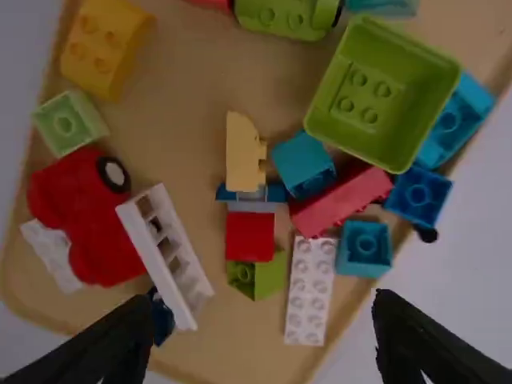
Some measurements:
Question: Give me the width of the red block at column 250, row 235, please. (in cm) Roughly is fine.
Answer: ~3cm

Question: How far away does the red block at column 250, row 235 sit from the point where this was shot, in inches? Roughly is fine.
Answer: ~8in

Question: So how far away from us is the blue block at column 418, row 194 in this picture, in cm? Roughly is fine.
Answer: ~20cm

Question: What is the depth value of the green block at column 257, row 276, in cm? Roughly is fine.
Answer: ~22cm

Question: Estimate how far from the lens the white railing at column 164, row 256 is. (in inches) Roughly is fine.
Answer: ~8in

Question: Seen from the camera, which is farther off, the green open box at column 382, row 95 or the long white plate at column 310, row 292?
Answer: the long white plate

